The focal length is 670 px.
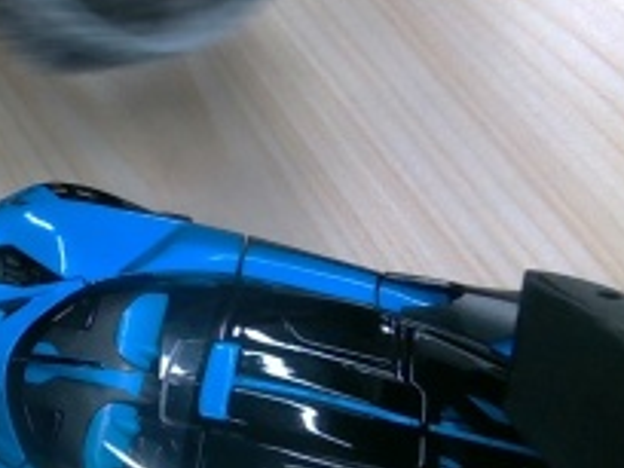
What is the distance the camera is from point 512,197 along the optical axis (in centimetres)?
16.8

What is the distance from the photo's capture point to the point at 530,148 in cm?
17.8

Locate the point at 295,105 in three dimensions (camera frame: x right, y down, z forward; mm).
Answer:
(-5, -32, 170)

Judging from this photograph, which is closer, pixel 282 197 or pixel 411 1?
pixel 282 197

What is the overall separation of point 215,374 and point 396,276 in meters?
0.03

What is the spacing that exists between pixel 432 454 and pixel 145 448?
37mm

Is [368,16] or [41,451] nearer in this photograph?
[41,451]

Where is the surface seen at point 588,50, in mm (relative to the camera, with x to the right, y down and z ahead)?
(74, -50, 202)

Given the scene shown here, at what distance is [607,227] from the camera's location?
16.9 centimetres

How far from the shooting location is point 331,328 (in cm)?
9.5

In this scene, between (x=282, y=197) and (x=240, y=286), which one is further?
(x=282, y=197)

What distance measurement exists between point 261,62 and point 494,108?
0.198ft

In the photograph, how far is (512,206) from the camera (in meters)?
0.17

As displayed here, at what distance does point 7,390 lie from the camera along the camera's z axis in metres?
0.08

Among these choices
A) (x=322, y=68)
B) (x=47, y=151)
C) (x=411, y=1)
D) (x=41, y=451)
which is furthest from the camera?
(x=411, y=1)

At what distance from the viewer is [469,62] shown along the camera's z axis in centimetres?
19.0

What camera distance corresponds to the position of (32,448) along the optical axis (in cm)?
8.1

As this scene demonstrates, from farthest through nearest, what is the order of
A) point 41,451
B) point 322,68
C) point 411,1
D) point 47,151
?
1. point 411,1
2. point 322,68
3. point 47,151
4. point 41,451

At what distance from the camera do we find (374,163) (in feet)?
0.54

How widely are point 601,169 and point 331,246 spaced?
2.89 inches

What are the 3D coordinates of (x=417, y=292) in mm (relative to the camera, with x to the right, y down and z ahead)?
(15, 9, 102)

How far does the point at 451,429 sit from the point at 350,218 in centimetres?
7.2
